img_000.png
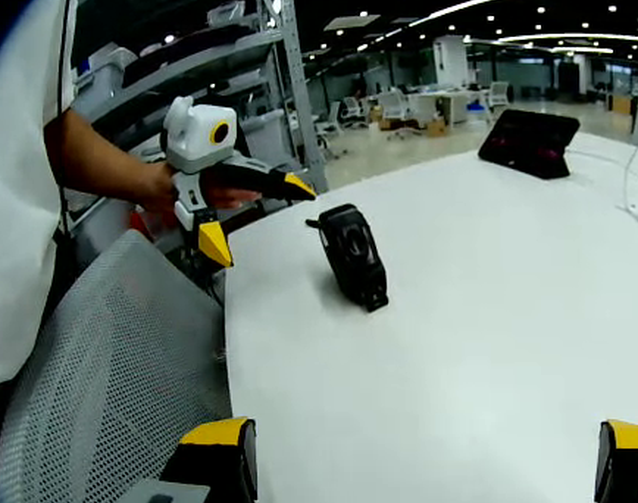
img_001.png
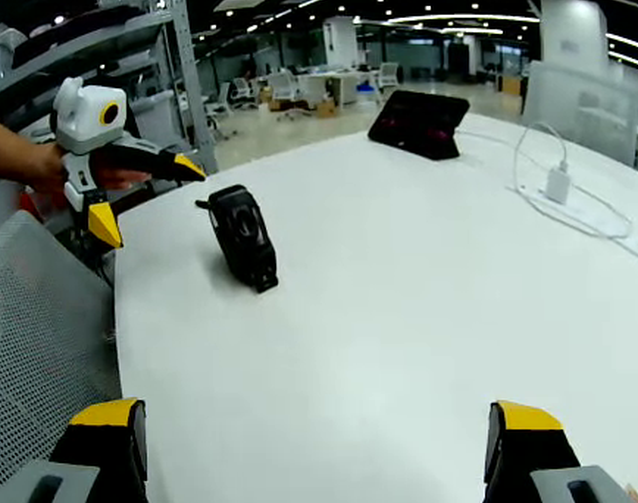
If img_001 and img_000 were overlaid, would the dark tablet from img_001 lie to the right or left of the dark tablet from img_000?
left

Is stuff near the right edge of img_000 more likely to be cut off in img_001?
no

